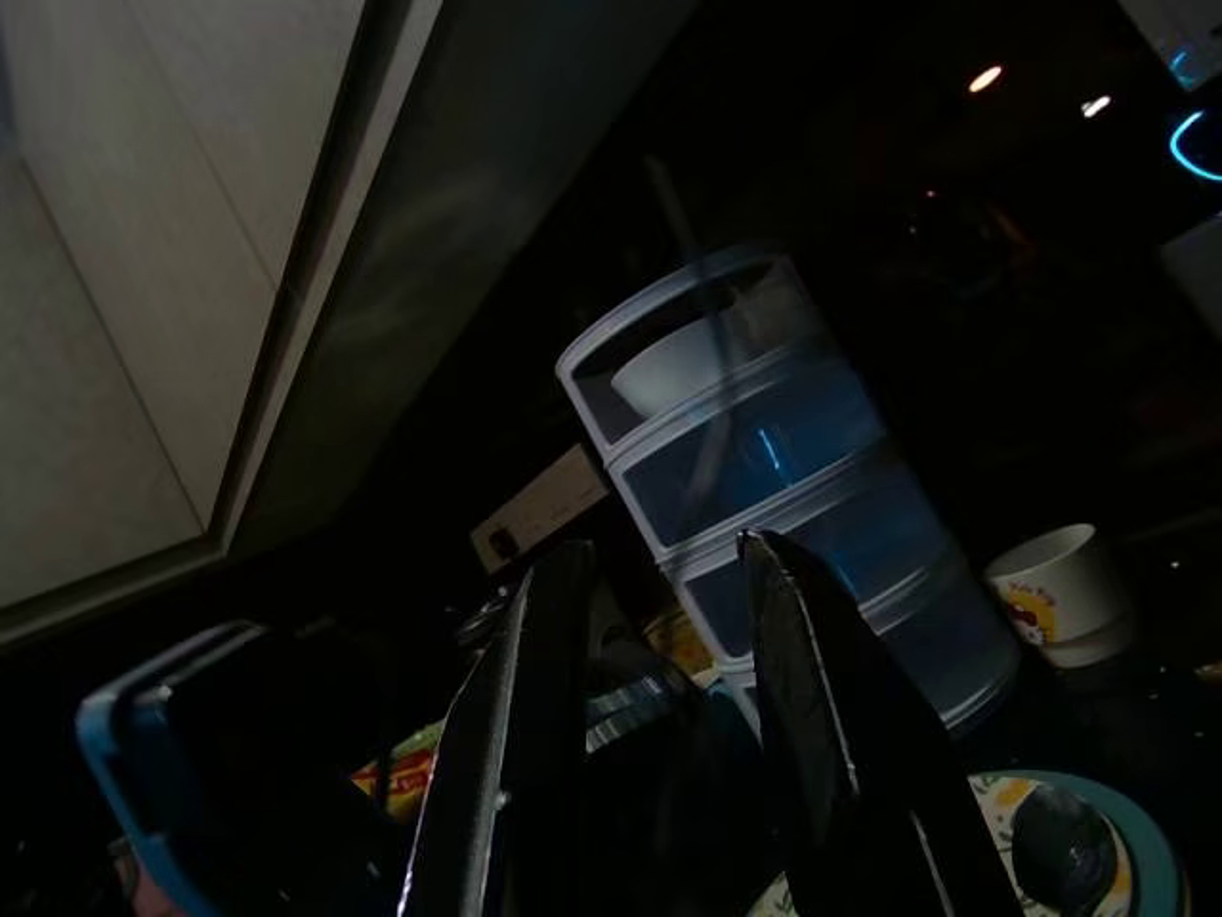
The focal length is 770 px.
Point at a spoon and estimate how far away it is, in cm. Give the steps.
Position in the image: (1062, 839)
Opposite edges: (1014, 820), (1110, 884)
Apparent span = √((1110 - 1014)² + (884 - 820)²) = 115 px
Physical span ≈ 5.4 cm
Distance = focal length · physical span / apparent span = 770 · 5.4 / 115 = 36.2 cm
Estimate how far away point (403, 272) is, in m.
0.765
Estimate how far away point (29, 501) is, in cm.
108.8
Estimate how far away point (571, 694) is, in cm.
7.5
